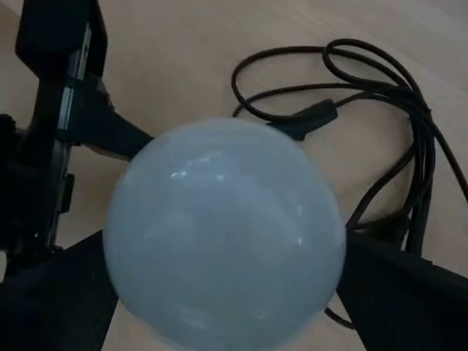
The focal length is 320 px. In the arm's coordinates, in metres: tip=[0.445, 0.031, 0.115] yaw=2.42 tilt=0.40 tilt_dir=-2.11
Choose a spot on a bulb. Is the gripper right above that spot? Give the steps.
Bulb: at (224, 232)
Spot straight below the gripper: (227, 231)
Error right in the image ≈ -0.001 m
Error up in the image ≈ 0.004 m
Image right, in the arm's axes = (cos(yaw), sin(yaw)) = (cos(2.42), sin(2.42)) = (-0.751, 0.661)
Image up, in the arm's axes = (-sin(yaw), cos(yaw)) = (-0.661, -0.751)
Move = error right × image right + error up × image up = -0.001 × (-0.751, 0.661) + 0.004 × (-0.661, -0.751) = (-0.002, -0.004) m
New position = tip + move = (0.445, 0.031) + (-0.002, -0.004) = (0.443, 0.027) m
Length of the move = √((-0.002)² + (-0.004)²) = 0.004 m
Lined up (within 0.02 m)? 0.004 < 0.02, so yes
